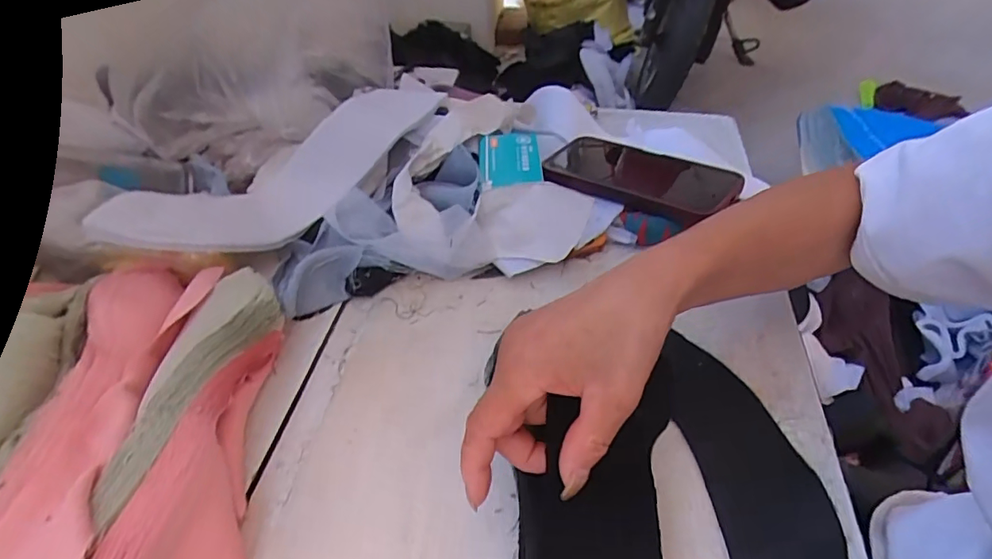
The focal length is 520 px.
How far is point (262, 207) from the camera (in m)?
0.425
